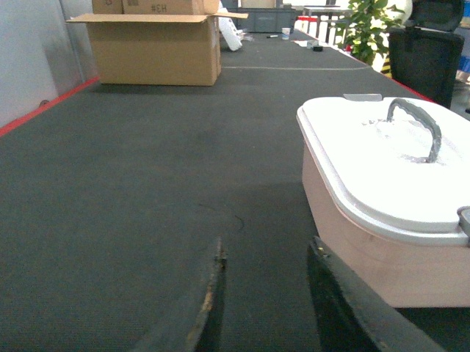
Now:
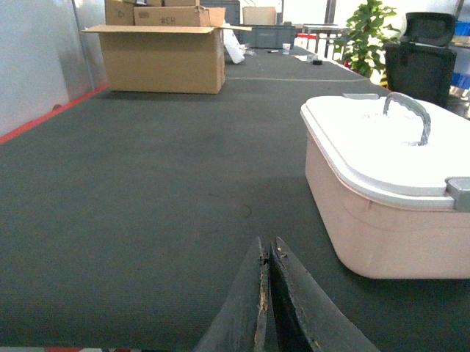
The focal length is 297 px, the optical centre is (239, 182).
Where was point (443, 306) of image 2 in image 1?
[449, 337]
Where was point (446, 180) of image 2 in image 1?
[459, 211]
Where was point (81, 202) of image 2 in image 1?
[63, 214]
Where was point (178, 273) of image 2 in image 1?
[163, 300]
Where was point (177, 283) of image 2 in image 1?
[161, 312]
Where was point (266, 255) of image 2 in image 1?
on the gripper
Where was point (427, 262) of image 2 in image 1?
[432, 292]
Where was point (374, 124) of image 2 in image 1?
[377, 133]
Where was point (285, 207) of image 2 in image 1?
[279, 219]
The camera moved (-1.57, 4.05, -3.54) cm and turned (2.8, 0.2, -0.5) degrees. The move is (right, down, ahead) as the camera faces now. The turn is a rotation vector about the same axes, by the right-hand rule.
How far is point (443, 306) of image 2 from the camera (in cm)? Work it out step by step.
Match in image 1: (449, 337)
Lens distortion: small
Corrected for the turn = (449, 337) rotated by (-2.8, -0.2, 0.5) degrees = (452, 357)
Shift in y = 357 - 306 = 51 px
Pixels from centre = 357 - 182 = 175 px
Depth = (focal length * move down - pixels from centre * move ahead) / shift = (297 * 4.05 - 175 * (-3.54)) / 51 = (1202.85 - (-619.5)) / 51 = 1822.35 / 51 = 35.7 cm
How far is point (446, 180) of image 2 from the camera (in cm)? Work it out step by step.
Match in image 1: (459, 211)
Lens distortion: small
Corrected for the turn = (459, 211) rotated by (-2.8, -0.2, 0.5) degrees = (458, 228)
Shift in y = 228 - 180 = 48 px
Pixels from centre = 228 - 182 = 46 px
Depth = (focal length * move down - pixels from centre * move ahead) / shift = (297 * 4.05 - 46 * (-3.54)) / 48 = (1202.85 - (-162.84)) / 48 = 1365.69 / 48 = 28.5 cm
